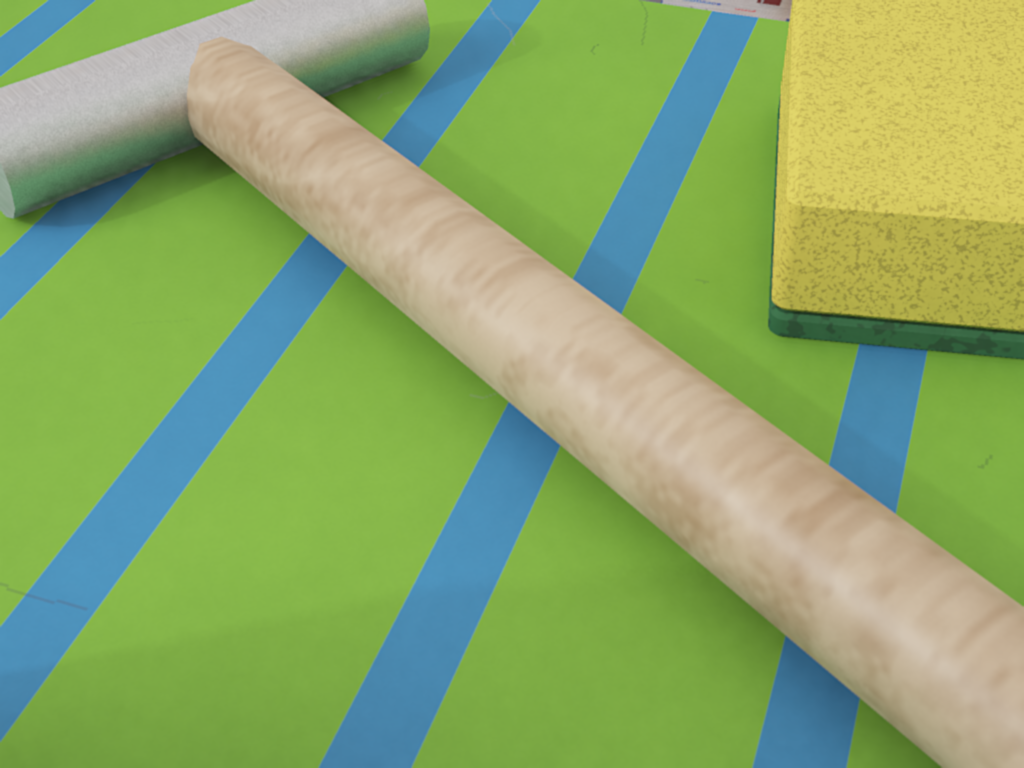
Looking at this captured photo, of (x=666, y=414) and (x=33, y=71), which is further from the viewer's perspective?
(x=33, y=71)

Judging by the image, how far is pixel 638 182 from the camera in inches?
12.16

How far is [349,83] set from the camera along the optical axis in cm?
33.5

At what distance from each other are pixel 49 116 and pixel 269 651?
0.14m

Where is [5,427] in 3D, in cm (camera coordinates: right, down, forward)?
(-9.4, 0.8, 25.2)

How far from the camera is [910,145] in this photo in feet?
0.84

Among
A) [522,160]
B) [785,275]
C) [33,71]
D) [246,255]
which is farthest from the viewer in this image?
[33,71]

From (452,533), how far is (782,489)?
59 millimetres

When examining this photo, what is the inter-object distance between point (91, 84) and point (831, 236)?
0.532ft

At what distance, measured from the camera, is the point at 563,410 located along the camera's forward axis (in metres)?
0.23

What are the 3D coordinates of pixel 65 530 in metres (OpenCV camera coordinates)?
(-0.077, 0.025, 0.233)

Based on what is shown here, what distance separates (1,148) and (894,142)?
182 mm

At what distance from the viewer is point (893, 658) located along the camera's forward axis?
0.19 metres

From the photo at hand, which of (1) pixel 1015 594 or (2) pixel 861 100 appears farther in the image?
(2) pixel 861 100

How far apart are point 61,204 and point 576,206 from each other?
116 mm

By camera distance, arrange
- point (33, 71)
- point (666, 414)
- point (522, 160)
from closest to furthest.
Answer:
point (666, 414)
point (522, 160)
point (33, 71)

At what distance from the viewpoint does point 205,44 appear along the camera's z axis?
30.8 centimetres

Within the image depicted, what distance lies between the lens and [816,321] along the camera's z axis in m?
0.26

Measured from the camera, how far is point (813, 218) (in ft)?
0.81

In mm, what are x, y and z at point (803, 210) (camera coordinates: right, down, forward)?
(53, -32, 246)

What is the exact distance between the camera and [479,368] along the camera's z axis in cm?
24.5

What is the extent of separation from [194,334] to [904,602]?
0.15 meters
